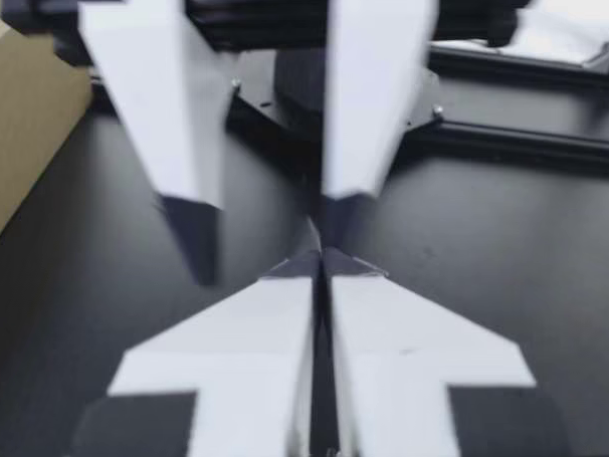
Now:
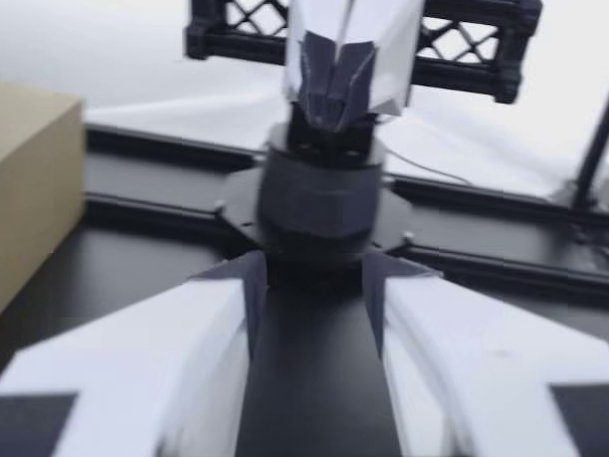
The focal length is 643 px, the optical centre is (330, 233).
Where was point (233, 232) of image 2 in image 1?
[253, 113]
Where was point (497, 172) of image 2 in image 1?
[529, 37]
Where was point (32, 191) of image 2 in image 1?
[35, 76]
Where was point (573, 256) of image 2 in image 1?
out of view
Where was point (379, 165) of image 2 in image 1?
hidden
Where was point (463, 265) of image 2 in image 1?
[496, 140]
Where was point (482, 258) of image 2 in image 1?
[517, 132]
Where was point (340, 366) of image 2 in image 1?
[373, 249]
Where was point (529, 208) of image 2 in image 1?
[563, 76]
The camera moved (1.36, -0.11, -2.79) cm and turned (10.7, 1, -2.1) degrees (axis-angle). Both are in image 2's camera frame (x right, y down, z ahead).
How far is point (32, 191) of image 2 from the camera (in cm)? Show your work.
In image 1: (35, 76)
Lens distortion: small
Without the rotation = (35, 76) rotated by (-10.7, -1, 2.1) degrees = (34, 188)
Disparity in y = 188 - 191 = -3 px, too small to triangulate
Estimated depth ≈ 50.4 cm
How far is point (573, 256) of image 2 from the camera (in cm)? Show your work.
In image 1: out of view, so can't triangulate
Estimated depth ≈ 70.6 cm
